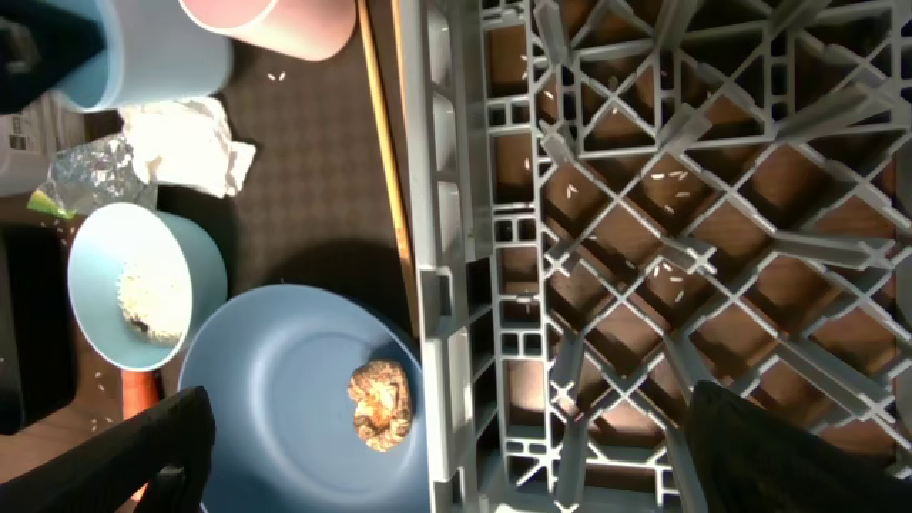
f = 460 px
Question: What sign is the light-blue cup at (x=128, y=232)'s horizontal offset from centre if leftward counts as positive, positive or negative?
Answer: positive

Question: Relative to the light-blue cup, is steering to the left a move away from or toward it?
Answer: toward

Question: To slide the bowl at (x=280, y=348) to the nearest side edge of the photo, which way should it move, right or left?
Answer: left

